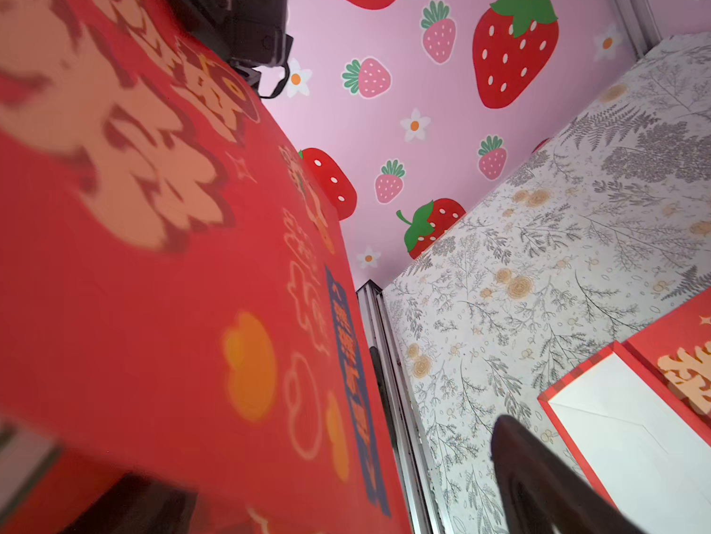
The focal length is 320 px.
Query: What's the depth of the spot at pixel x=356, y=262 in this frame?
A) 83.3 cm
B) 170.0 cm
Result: A
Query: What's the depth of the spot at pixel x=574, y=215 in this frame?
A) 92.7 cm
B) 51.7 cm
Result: B
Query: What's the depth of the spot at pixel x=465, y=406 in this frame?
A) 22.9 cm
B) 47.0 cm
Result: B
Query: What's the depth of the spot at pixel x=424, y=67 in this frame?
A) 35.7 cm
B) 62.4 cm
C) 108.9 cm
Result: B
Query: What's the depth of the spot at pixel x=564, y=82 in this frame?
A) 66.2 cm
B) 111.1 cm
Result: A
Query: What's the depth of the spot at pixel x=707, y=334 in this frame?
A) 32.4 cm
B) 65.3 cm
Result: A
